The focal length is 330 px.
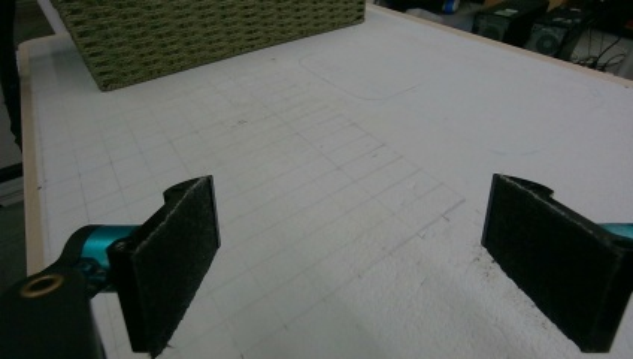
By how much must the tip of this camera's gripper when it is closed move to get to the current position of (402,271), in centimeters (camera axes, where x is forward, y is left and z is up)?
(6.9, -3.9, -4.5)

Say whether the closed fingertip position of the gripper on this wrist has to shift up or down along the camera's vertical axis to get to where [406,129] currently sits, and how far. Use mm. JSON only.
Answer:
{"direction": "up", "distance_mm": 50}

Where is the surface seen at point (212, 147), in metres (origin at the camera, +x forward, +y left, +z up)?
(0.275, 0.087, 0.027)

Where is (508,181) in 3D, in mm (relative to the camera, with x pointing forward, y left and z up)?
(87, -52, -1)

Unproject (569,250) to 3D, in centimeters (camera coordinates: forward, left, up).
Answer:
(6.9, -5.4, -1.5)

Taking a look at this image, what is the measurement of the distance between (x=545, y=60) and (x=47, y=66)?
2.071 ft

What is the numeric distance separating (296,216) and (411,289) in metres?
0.084

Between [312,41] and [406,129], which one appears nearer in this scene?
[406,129]

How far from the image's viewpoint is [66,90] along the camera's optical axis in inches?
14.61

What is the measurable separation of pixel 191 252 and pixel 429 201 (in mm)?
174

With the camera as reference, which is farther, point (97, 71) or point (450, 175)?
point (97, 71)

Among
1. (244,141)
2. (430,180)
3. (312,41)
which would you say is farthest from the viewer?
(312,41)

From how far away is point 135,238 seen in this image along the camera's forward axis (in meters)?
0.067

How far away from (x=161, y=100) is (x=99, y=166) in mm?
108

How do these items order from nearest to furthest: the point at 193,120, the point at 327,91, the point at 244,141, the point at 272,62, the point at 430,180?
the point at 430,180
the point at 244,141
the point at 193,120
the point at 327,91
the point at 272,62

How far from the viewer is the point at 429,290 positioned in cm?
17.2

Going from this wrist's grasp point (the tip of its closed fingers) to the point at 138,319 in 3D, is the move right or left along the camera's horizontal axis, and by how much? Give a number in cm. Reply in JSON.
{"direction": "left", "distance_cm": 4.4}

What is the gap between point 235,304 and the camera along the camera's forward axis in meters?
0.170

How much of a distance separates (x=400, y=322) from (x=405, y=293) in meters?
0.016

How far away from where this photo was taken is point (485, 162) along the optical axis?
247 millimetres

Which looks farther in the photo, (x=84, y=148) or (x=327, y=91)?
(x=327, y=91)

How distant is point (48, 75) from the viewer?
0.405 metres

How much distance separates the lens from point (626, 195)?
21.7 centimetres

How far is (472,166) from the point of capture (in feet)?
0.801

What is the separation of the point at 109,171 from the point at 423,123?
0.266m

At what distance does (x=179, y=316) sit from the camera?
0.077m

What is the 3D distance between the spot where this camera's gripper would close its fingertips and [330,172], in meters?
0.133
